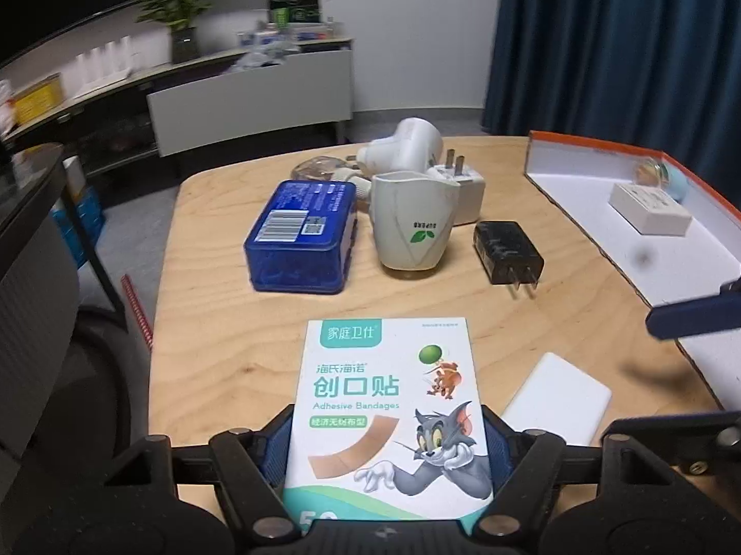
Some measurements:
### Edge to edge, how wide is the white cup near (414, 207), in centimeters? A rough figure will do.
about 5 centimeters

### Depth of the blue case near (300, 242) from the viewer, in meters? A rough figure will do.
about 0.20 meters

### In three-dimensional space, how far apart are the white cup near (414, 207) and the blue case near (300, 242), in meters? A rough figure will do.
about 0.06 meters

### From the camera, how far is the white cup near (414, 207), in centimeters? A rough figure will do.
about 20 centimeters

